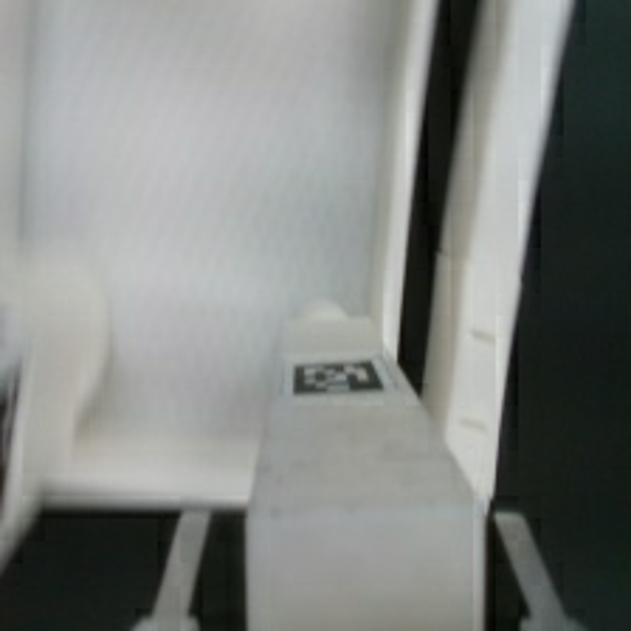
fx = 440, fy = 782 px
Measured from the camera, the farther of pixel (559,285) and pixel (130,91) is pixel (559,285).
Seen from the camera, pixel (280,159) lies at a depth of 18.4cm.
Seen from the camera, pixel (63,252) lies at a depth of 17.9cm.
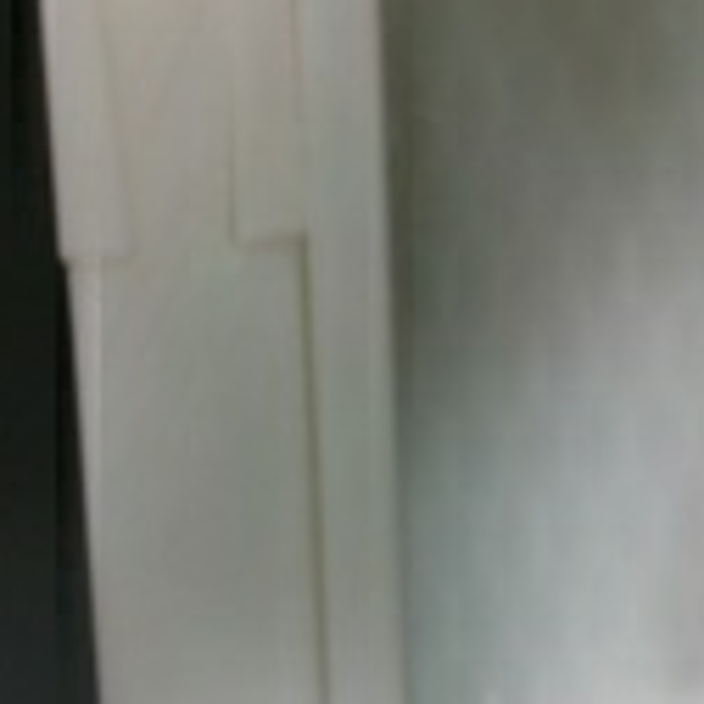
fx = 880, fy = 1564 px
Measured from the camera, the farther of pixel (332,555) and pixel (421,153) is pixel (421,153).
Seen from the camera, pixel (8,326) lies at a depth of 10.6cm.
Seen from the camera, pixel (405,483) lies at a depth of 10.3cm.
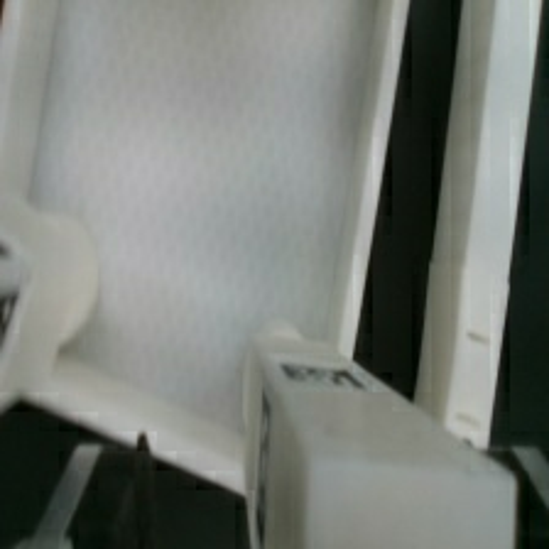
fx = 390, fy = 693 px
Seen from the camera, pixel (506,248) lies at a depth of 16.8cm.
Seen from the camera, pixel (336,87) lies at a depth of 18.6cm.
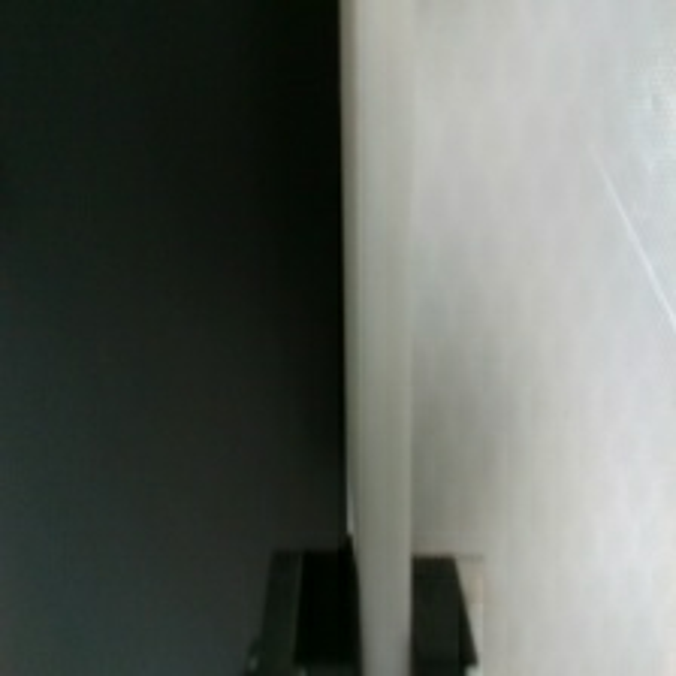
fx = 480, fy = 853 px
Seen from the camera, pixel (285,502) lies at a depth of 11.9cm.
Seen from the camera, pixel (64,626) lies at a depth of 12.2cm.
